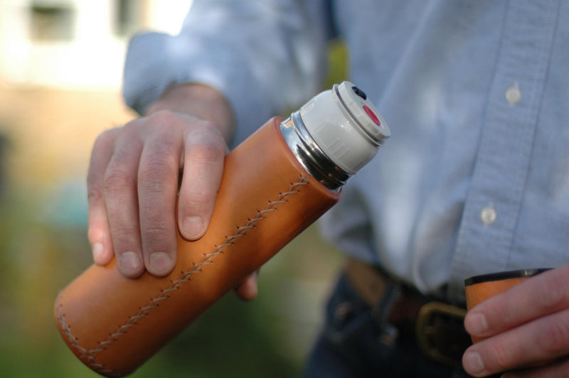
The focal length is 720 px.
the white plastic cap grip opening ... 0.051 meters.
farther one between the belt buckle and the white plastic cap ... The belt buckle.
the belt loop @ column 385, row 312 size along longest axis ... 0.055 meters.
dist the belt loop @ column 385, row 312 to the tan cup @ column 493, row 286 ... 0.168 meters.
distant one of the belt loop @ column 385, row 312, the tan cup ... The belt loop.
